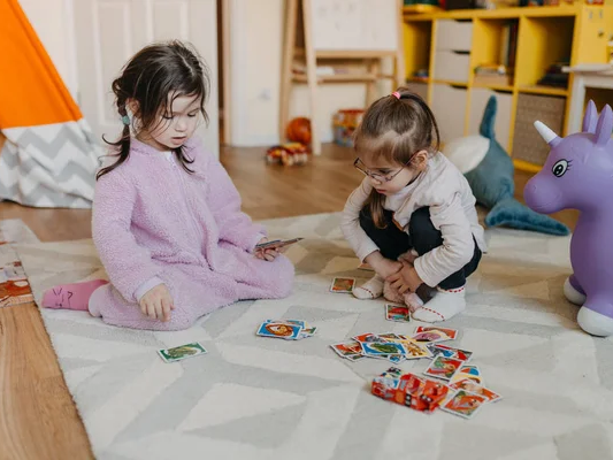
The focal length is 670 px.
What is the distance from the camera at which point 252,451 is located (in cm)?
104

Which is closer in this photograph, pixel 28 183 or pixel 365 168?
pixel 365 168

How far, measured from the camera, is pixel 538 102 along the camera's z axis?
11.3ft

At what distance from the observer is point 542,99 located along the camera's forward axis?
3412 millimetres

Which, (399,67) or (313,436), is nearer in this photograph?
(313,436)

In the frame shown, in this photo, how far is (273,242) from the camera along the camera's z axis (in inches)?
66.0

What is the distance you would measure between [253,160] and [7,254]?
180 centimetres

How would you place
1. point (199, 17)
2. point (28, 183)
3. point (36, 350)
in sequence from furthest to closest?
point (199, 17) → point (28, 183) → point (36, 350)

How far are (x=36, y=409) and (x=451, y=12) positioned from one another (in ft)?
11.7

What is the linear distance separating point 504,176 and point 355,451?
1707 millimetres

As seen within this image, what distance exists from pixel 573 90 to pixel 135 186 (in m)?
2.38

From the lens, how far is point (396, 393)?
1181 mm

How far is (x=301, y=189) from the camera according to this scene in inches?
116

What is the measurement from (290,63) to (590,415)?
313 centimetres

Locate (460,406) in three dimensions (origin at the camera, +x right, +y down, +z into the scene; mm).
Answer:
(270, 309, 1168)

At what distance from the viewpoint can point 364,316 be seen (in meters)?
1.58

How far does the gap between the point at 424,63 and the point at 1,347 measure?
383 cm

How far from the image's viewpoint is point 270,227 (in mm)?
2314

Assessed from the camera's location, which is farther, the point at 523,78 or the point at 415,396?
the point at 523,78

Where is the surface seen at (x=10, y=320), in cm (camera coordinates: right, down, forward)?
(-68, 21, 154)

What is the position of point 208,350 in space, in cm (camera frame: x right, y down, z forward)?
(-20, 25, 138)

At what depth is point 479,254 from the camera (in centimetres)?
165

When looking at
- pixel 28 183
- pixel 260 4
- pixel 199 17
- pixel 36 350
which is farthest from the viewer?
pixel 260 4
